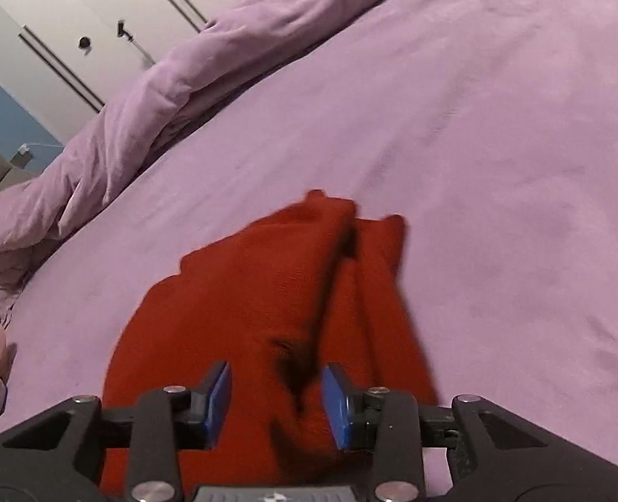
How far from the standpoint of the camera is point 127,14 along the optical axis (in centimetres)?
178.9

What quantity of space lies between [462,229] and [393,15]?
0.52 metres

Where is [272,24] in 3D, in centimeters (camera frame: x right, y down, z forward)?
(-6.4, -45.1, 73.1)

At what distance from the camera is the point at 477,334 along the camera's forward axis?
0.20 meters

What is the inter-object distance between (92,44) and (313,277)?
7.700ft

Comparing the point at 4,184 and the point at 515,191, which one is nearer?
the point at 515,191

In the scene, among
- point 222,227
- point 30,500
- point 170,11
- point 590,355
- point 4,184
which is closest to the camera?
point 30,500

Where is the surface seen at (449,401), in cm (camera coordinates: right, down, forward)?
(7.1, 7.4, 18.8)

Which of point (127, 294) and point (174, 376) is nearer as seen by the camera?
point (174, 376)

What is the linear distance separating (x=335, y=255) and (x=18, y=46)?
260.5 centimetres

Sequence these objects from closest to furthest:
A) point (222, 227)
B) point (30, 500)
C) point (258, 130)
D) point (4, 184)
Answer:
point (30, 500) → point (222, 227) → point (258, 130) → point (4, 184)

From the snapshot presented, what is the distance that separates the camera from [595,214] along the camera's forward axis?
199 millimetres

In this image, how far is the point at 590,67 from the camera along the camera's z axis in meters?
0.27

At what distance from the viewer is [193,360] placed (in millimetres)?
240

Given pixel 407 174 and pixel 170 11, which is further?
pixel 170 11

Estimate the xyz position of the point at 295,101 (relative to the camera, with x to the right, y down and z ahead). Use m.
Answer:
(-0.017, -0.226, 0.596)

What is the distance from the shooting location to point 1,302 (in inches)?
42.01

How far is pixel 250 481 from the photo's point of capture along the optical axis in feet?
0.59

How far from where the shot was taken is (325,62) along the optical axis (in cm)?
64.1

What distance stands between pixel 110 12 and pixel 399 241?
225.9 cm

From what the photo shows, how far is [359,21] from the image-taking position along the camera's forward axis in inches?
27.40

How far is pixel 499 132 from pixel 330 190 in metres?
0.16

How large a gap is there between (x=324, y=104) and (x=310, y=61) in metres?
0.23
